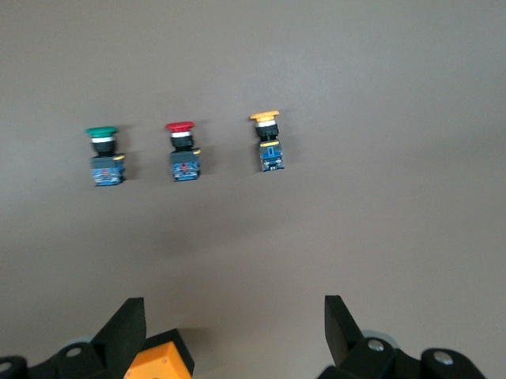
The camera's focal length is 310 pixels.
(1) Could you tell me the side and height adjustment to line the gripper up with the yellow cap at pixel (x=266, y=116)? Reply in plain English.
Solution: Just 0.028 metres to the right and 0.129 metres up.
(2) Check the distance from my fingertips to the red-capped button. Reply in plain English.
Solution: About 0.291 metres.
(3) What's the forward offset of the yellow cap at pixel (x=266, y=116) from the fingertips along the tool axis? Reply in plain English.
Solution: Something like 0.257 metres.
